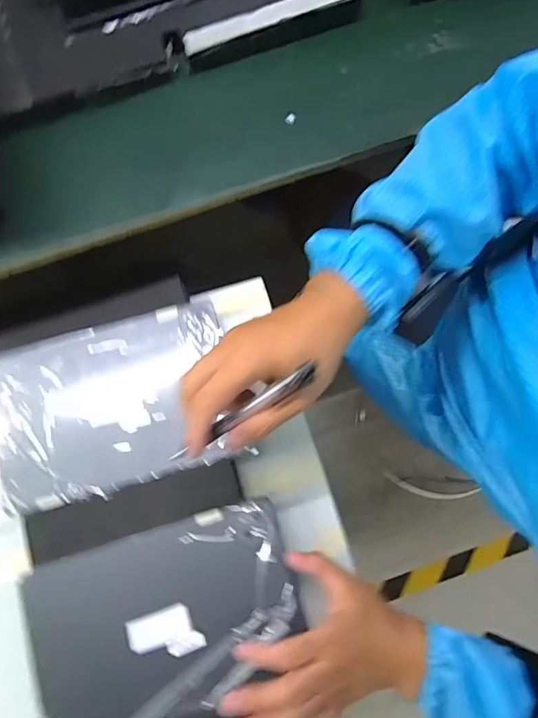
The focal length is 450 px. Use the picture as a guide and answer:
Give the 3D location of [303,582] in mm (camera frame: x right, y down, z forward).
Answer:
(31, 207, 418)

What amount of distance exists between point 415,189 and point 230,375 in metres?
0.20

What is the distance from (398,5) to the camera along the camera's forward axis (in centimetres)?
47.0

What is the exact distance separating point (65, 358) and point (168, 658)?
12.20 inches

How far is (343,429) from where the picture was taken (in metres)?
1.10

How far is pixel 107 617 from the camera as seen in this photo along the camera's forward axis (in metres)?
0.42

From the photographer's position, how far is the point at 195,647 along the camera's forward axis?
41.3 centimetres

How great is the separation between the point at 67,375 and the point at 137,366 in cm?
7.4

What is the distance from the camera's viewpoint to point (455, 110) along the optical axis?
358mm

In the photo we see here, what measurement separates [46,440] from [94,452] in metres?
0.05

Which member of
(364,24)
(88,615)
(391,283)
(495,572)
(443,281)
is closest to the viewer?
(391,283)

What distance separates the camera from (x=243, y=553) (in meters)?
0.43

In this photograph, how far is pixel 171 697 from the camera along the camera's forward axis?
1.316 feet

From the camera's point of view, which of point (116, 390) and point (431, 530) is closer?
point (116, 390)

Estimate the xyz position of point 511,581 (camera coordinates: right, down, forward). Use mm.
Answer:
(522, 480, 978)

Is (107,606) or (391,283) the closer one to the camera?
(391,283)

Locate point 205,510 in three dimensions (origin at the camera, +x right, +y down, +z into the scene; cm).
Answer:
(-6.3, 14.9, 44.4)

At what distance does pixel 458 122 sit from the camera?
13.89 inches

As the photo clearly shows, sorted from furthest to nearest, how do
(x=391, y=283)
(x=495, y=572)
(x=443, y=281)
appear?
1. (x=495, y=572)
2. (x=443, y=281)
3. (x=391, y=283)

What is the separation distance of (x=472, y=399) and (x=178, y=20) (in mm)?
468

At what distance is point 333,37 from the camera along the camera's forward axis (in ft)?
1.53

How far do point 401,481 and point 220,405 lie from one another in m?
0.83
